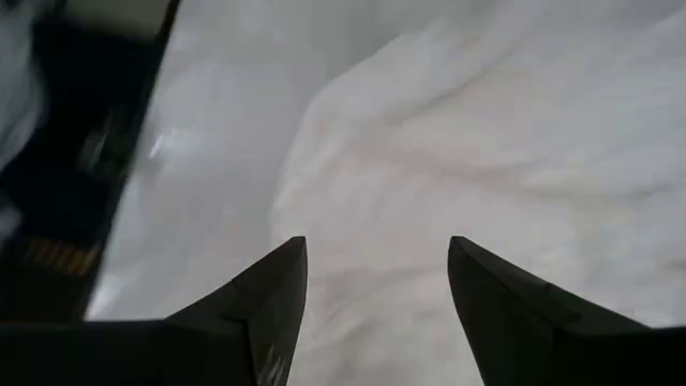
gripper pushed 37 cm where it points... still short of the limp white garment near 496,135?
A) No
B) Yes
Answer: A
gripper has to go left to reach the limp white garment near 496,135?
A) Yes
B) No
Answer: B
